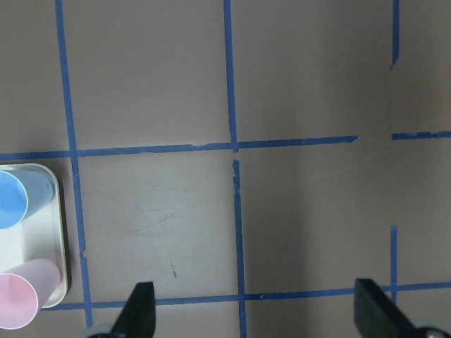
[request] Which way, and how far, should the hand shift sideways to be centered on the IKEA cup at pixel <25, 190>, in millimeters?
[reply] 264 mm left
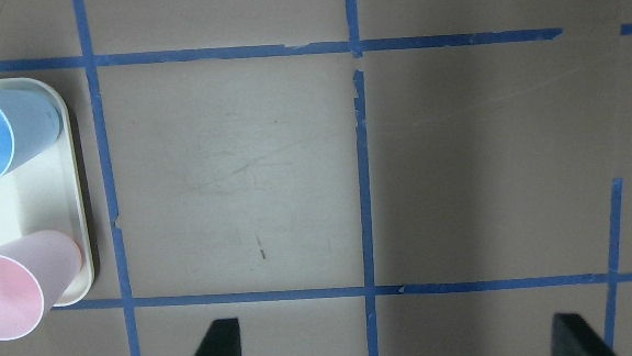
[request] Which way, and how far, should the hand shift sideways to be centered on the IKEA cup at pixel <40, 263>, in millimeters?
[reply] 276 mm left
